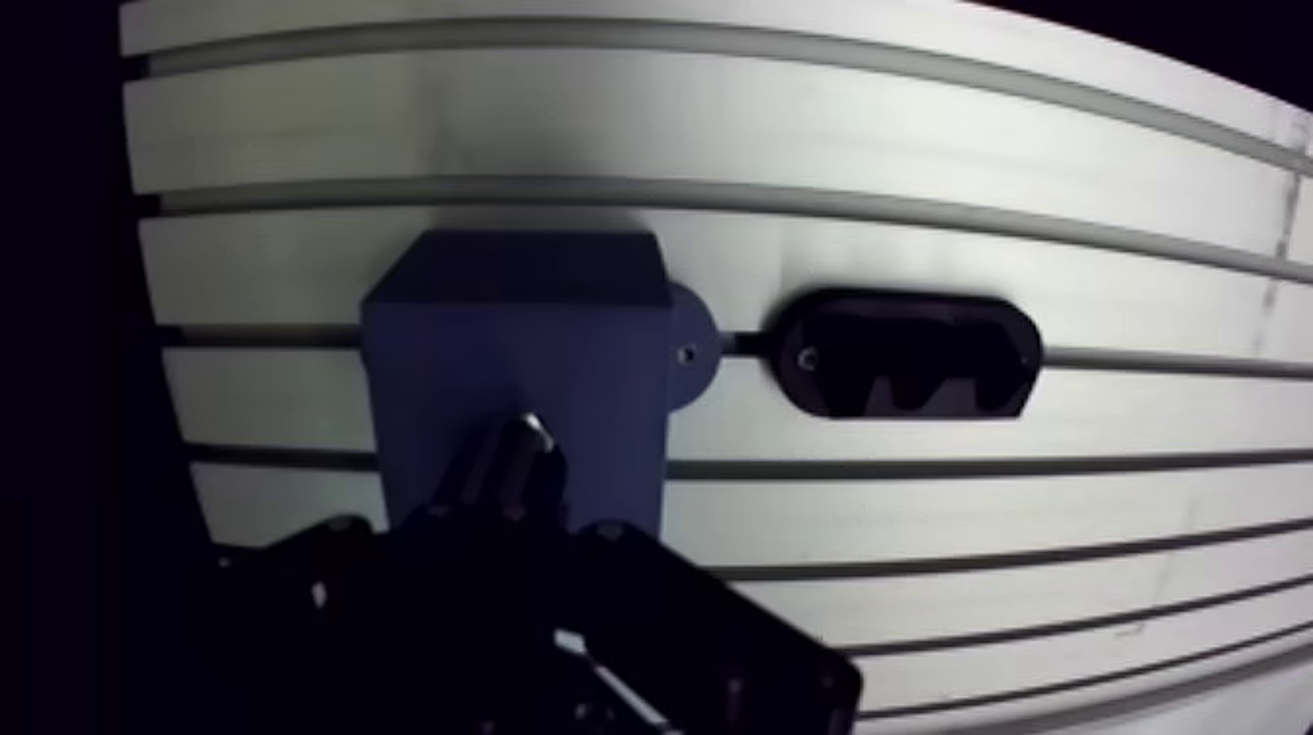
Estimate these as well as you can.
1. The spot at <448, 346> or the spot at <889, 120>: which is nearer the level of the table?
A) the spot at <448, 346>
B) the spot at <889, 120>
B) the spot at <889, 120>
